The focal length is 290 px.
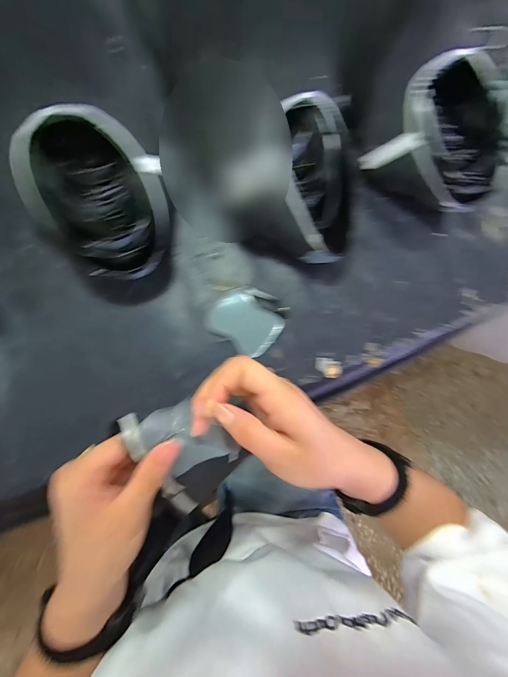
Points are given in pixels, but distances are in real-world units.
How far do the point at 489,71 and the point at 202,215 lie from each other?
0.375 meters

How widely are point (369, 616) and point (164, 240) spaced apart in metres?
0.374

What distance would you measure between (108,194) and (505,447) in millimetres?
1423

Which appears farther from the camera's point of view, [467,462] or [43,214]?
[467,462]

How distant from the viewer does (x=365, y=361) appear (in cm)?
36.0

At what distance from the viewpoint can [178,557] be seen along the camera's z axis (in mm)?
359

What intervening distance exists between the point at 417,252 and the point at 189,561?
0.481 meters

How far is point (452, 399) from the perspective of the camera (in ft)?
3.583

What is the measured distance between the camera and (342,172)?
1.100ft

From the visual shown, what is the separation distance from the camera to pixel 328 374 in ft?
1.156

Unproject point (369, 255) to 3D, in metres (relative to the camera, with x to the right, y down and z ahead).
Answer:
(0.151, -0.108, 0.376)

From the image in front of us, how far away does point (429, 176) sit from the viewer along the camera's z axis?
340 mm

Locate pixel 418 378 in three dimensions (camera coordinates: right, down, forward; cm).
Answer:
(63.7, 15.3, 111.2)

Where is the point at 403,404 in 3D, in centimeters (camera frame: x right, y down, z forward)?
(57.6, 25.4, 110.7)

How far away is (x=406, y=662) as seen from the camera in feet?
0.565

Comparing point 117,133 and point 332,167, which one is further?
point 332,167

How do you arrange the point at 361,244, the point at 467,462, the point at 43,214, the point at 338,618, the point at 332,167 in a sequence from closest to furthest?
the point at 338,618 < the point at 43,214 < the point at 332,167 < the point at 361,244 < the point at 467,462

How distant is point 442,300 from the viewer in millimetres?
376

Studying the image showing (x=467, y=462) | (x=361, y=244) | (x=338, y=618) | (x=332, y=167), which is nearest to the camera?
(x=338, y=618)

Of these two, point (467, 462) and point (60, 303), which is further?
point (467, 462)

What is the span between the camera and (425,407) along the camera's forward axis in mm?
1097

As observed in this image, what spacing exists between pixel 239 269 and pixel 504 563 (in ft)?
1.187

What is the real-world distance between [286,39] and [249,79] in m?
0.053
